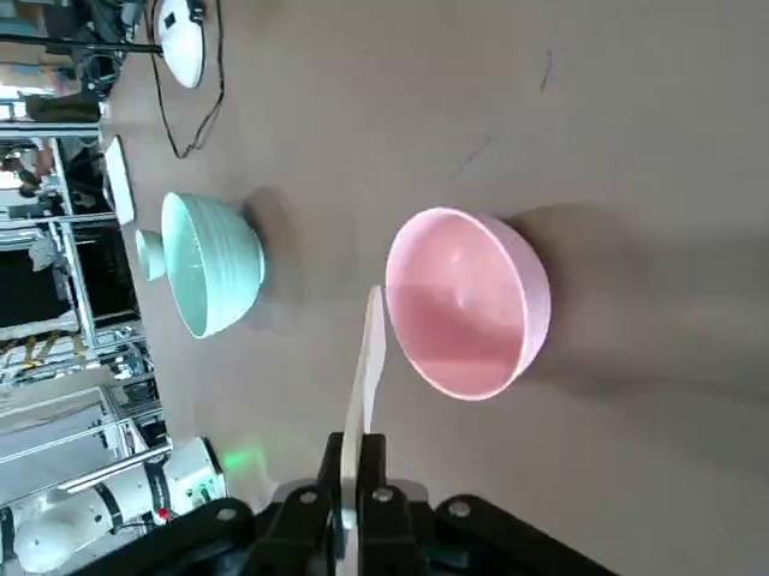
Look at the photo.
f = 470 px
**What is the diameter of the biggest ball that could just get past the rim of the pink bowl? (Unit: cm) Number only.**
11.3

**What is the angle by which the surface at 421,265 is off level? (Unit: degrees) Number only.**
64

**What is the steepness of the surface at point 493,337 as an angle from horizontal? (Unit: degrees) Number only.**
35

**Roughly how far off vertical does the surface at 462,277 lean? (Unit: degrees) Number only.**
80

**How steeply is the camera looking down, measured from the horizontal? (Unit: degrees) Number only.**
35

